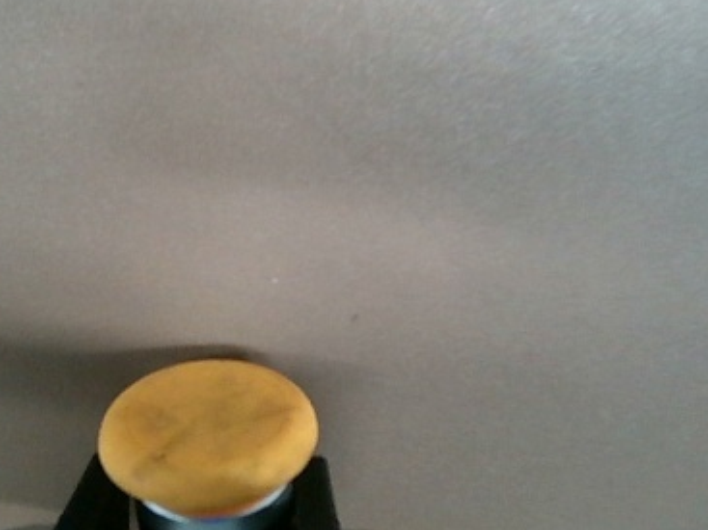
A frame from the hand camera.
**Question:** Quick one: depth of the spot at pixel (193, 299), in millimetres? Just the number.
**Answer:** 147

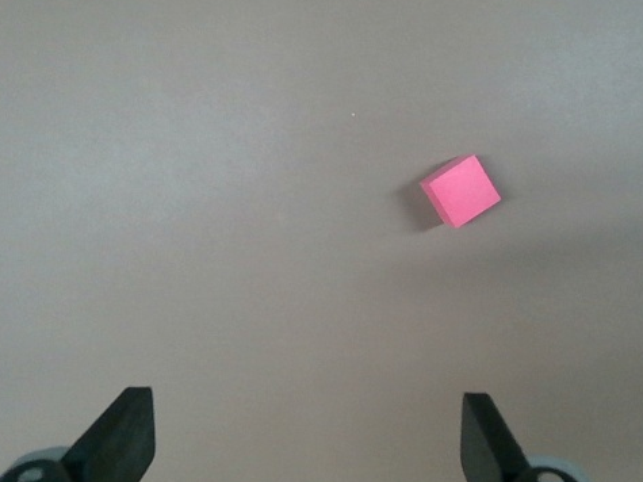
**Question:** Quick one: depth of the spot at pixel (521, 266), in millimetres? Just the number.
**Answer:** 639

